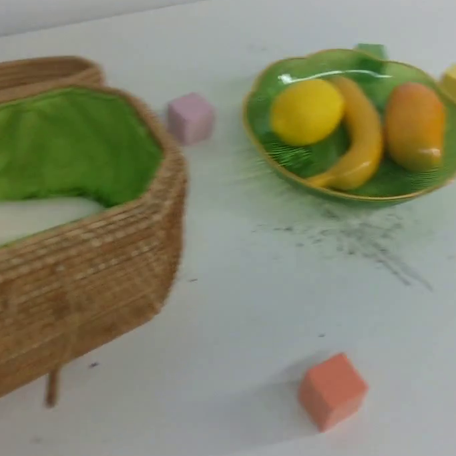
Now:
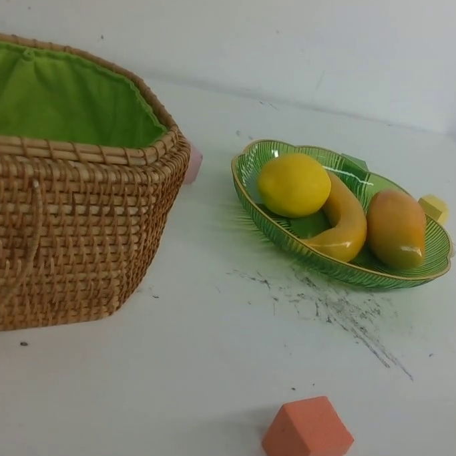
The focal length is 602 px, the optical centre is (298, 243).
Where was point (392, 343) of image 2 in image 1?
[413, 258]
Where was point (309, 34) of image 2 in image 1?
out of view
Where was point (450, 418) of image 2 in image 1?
out of view
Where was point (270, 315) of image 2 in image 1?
[297, 265]
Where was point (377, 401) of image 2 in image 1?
[399, 326]
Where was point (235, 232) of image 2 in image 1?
[255, 180]
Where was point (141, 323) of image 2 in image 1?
[187, 308]
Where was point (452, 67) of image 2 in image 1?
out of view
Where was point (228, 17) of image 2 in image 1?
out of view
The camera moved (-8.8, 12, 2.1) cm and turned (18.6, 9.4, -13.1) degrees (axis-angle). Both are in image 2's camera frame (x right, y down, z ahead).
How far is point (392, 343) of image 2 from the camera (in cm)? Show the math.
Same point in image 1: (413, 258)
Lens distortion: small
Corrected for the turn = (413, 258) rotated by (-18.6, -9.4, 13.1) degrees = (287, 475)
Parallax in y = 475 - 343 = 132 px
Pixels from centre = 475 - 243 = 232 px
Depth = (focal length * move down - pixels from centre * move ahead) / parallax = (602 * 12 - 232 * 2.1) / 132 = (7224 - 487.2) / 132 = 6736.8 / 132 = 51.0 cm
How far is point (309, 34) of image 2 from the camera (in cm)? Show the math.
Same point in image 1: out of view, so can't triangulate
Estimated depth ≈ 85.5 cm
